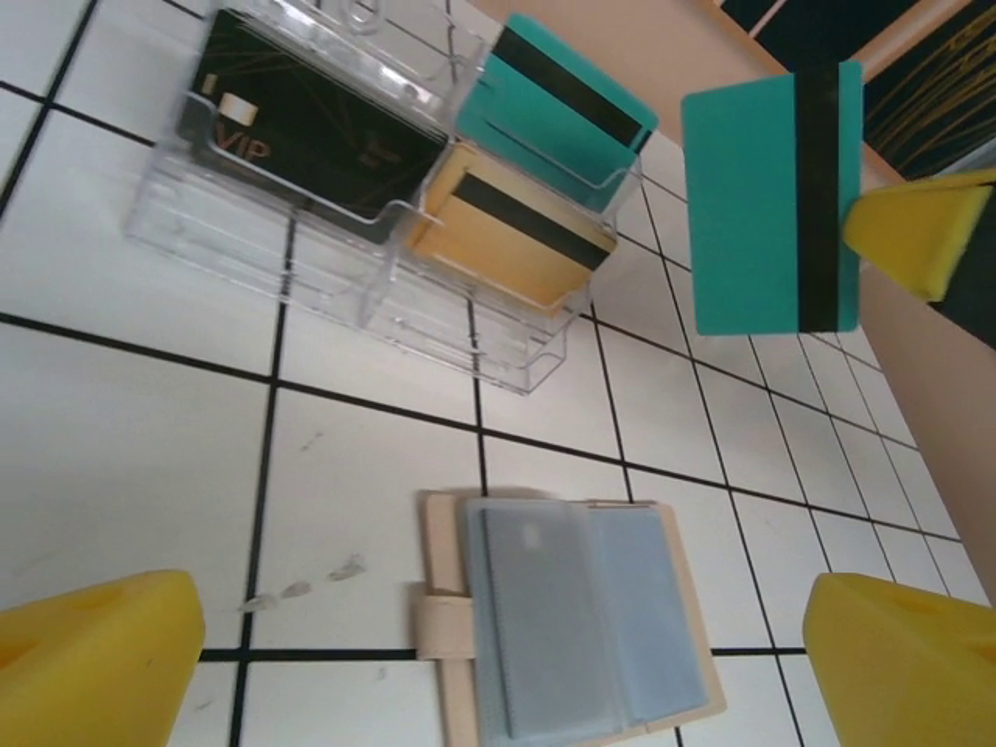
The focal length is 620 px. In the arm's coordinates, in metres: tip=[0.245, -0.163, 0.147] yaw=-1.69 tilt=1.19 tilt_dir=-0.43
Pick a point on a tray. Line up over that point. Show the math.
Tray: at (514, 335)
Where the gripper would land: (226, 702)
Gap right in the image ≈ 0.110 m
Gap up in the image ≈ 0.191 m
Image right, in the arm's axes = (cos(yaw), sin(yaw)) = (cos(-1.69), sin(-1.69)) = (-0.119, -0.993)
Image up, in the arm's axes = (-sin(yaw), cos(yaw)) = (0.993, -0.119)
Move = gap right · image right + gap up · image up = 0.110 · (-0.119, -0.993) + 0.191 · (0.993, -0.119) = (0.177, -0.132) m
New position = tip + move = (0.245, -0.163) + (0.177, -0.132) = (0.422, -0.295) m
Length of the move = √(0.177² + (-0.132)²) = 0.221 m
Lined up before moving (within 0.02 m)? 0.221 ≥ 0.02, so no
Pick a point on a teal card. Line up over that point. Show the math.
Teal card: at (747, 195)
Where the gripper would land: (226, 702)
Gap right in the image ≈ 0.088 m
Gap up in the image ≈ 0.141 m
Image right, in the arm's axes = (cos(yaw), sin(yaw)) = (cos(-1.69), sin(-1.69)) = (-0.119, -0.993)
Image up, in the arm's axes = (-sin(yaw), cos(yaw)) = (0.993, -0.119)
Move = gap right · image right + gap up · image up = 0.088 · (-0.119, -0.993) + 0.141 · (0.993, -0.119) = (0.130, -0.104) m
New position = tip + move = (0.245, -0.163) + (0.130, -0.104) = (0.375, -0.267) m
Length of the move = √(0.130² + (-0.104)²) = 0.166 m
Lined up before moving (within 0.02 m)? 0.166 ≥ 0.02, so no
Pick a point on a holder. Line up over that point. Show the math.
Holder: at (623, 599)
Where the gripper would land: (226, 702)
Gap right in the image ≈ 0.169 m
Gap up in the image ≈ 0.055 m
Image right, in the arm's axes = (cos(yaw), sin(yaw)) = (cos(-1.69), sin(-1.69)) = (-0.119, -0.993)
Image up, in the arm's axes = (-sin(yaw), cos(yaw)) = (0.993, -0.119)
Move = gap right · image right + gap up · image up = 0.169 · (-0.119, -0.993) + 0.055 · (0.993, -0.119) = (0.035, -0.174) m
New position = tip + move = (0.245, -0.163) + (0.035, -0.174) = (0.280, -0.337) m
Length of the move = √(0.035² + (-0.174)²) = 0.177 m
Lined up before moving (within 0.02 m)? 0.177 ≥ 0.02, so no
